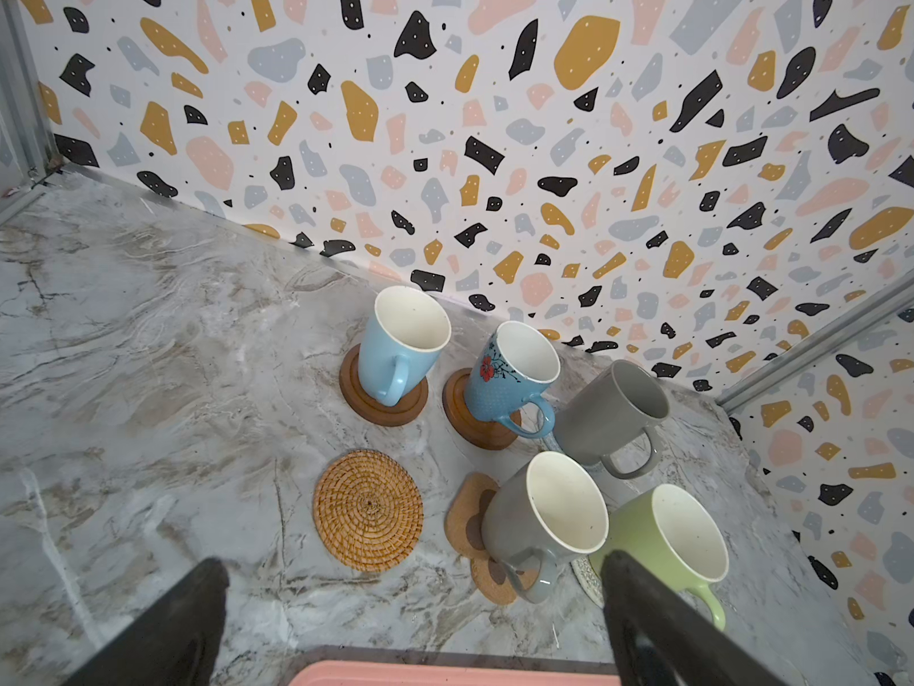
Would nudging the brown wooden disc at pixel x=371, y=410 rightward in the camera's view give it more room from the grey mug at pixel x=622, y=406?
No.
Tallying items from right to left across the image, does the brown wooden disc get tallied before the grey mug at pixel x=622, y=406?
No.
